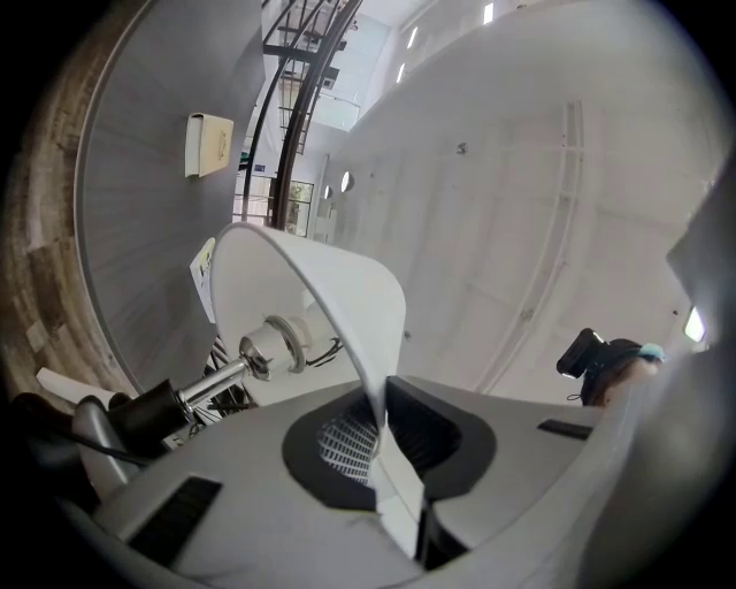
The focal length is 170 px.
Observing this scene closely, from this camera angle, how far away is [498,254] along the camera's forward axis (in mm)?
1864

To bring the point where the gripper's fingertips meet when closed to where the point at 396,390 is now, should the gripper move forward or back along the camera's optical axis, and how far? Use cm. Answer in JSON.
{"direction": "back", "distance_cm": 2.5}

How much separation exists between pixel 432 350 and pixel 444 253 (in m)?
1.616

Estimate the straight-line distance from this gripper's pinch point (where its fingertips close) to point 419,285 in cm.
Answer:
297.2

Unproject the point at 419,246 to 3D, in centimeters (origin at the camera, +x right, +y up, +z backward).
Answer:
(81.1, 79.9, -286.5)

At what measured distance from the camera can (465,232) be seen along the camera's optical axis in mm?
2192

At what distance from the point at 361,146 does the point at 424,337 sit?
16.045ft

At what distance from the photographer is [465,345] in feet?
7.641

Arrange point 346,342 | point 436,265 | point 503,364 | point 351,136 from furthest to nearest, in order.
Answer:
1. point 351,136
2. point 436,265
3. point 503,364
4. point 346,342

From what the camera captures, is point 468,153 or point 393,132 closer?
point 468,153

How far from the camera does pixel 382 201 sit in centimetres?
344.5

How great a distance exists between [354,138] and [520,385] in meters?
6.479

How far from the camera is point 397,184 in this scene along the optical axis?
305.6 centimetres

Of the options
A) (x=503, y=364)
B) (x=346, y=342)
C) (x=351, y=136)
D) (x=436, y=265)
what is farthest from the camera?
(x=351, y=136)

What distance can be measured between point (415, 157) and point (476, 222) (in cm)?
173.0

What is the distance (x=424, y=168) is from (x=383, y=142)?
5.210ft

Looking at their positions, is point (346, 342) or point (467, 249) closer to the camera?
point (346, 342)

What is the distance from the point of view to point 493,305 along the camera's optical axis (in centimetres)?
196.8

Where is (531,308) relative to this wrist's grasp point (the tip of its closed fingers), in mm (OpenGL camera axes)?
(1829, -126, -1464)

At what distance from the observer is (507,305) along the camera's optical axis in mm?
1822

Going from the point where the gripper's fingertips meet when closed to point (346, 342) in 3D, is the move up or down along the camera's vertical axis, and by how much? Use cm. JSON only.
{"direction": "up", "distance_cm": 3.0}

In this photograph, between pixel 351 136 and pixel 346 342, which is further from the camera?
pixel 351 136

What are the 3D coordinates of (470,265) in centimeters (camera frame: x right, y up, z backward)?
(136.3, 38.8, -218.8)

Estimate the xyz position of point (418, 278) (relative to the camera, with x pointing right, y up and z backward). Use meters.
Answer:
(0.808, 0.251, -2.973)

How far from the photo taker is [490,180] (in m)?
1.758

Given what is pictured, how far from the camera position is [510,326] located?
179.7 cm

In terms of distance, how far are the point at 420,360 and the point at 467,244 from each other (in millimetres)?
2145
